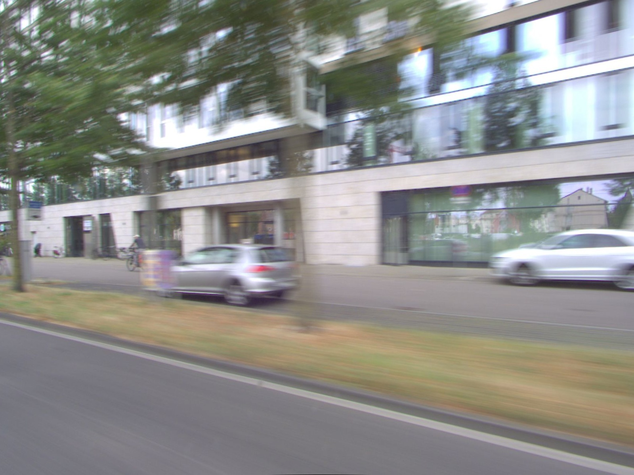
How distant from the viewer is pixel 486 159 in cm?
1659

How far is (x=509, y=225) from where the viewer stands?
16565mm

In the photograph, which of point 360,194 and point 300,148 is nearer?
point 300,148

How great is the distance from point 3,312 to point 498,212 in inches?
672

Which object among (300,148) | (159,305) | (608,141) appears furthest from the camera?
(608,141)

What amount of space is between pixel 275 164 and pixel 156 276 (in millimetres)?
15266

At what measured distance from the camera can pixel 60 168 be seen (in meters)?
10.5

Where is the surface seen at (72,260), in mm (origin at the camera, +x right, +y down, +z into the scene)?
(-18408, 1661, 29313)

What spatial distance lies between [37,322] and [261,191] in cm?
1656

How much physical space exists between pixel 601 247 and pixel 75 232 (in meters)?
39.6

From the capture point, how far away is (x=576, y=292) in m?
10.6

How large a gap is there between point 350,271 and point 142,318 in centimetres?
1099

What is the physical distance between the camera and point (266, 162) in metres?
25.2

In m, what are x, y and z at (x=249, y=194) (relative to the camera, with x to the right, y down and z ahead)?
(-4.15, -2.50, 23.88)

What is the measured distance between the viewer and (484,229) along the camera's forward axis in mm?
17184

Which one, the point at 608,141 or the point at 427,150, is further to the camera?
the point at 608,141

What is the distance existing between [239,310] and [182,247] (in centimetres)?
2434

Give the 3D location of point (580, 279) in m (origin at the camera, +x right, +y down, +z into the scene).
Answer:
(7.35, 1.13, 10.83)

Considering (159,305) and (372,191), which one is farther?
(372,191)

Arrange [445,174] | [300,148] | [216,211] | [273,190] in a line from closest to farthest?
[300,148] < [445,174] < [273,190] < [216,211]

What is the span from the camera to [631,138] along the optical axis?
14.1m

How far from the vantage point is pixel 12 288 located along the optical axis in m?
11.2

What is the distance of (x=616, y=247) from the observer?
11223 millimetres
